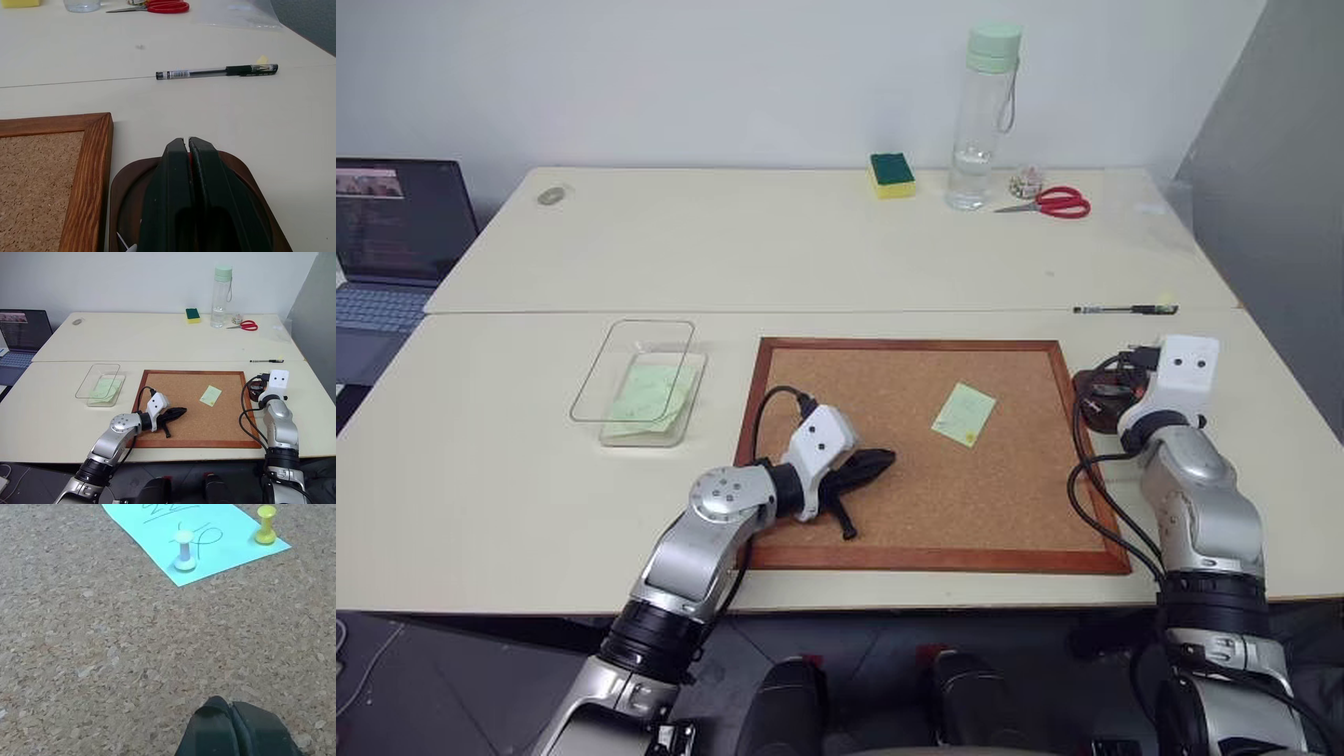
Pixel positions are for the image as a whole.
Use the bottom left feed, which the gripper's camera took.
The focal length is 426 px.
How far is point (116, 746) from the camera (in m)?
0.102
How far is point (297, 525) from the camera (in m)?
0.172
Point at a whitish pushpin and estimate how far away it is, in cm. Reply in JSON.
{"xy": [186, 551], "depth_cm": 15.5}
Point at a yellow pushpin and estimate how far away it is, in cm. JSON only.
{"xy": [265, 525], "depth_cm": 15.8}
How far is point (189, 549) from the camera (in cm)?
15.6
